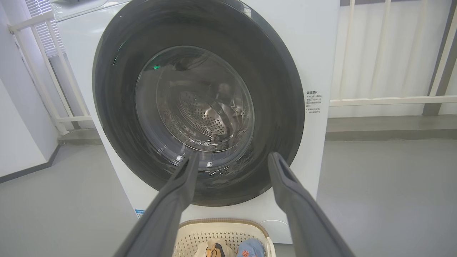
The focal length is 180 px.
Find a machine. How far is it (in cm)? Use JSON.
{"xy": [202, 72], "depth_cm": 38.4}
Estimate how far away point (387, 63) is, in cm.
107.7
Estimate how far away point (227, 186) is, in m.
0.444
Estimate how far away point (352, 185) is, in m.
0.783
